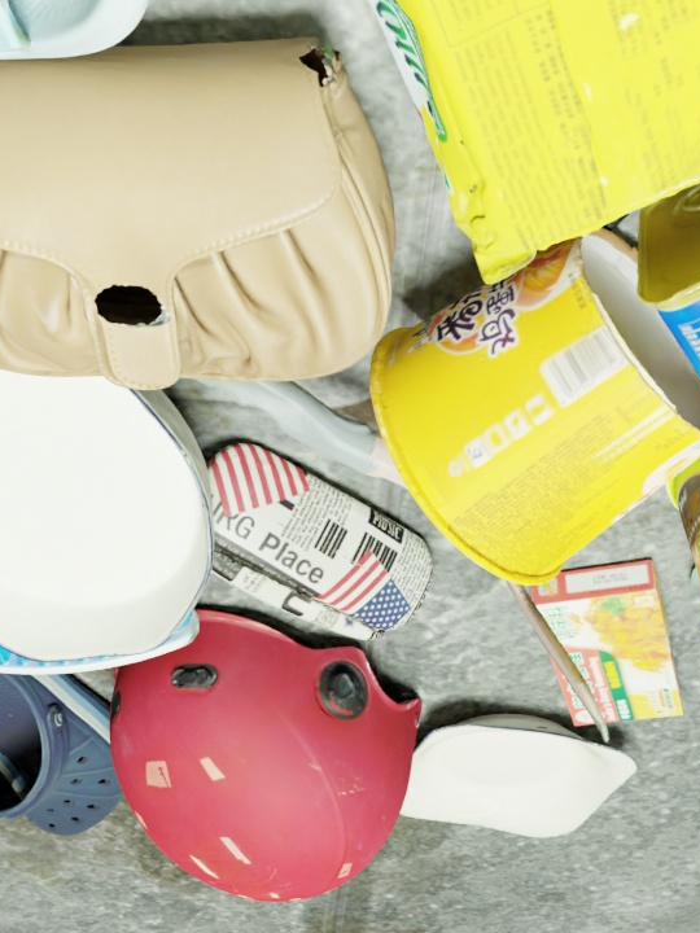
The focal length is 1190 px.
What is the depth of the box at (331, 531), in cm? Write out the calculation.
Opposite edges: (208, 467), (427, 589)
Physical span ≈ 14.7 cm
Span in pixels = √((427 − 208)² + (589 − 467)²) = 251 px
Depth = focal length × physical span / span in pixels = 1190 × 14.7 / 251 = 69.7 cm
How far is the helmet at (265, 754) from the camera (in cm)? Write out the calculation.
Opposite edges: (110, 750), (415, 750)
Physical span ≈ 21.1 cm
Span in pixels = 415 − 110 = 305 px
Depth = focal length × physical span / span in pixels = 1190 × 21.1 / 305 = 82.3 cm
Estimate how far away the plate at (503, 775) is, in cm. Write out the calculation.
Opposite edges: (412, 755), (618, 788)
Physical span ≈ 16.0 cm
Span in pixels = √((618 − 412)² + (788 − 755)²) = 209 px
Depth = focal length × physical span / span in pixels = 1190 × 16.0 / 209 = 91.1 cm
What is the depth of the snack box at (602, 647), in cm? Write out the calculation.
Opposite edges: (586, 566), (616, 723)
Physical span ≈ 10.5 cm
Span in pixels = √((616 − 586)² + (723 − 566)²) = 160 px
Depth = focal length × physical span / span in pixels = 1190 × 10.5 / 160 = 78.1 cm
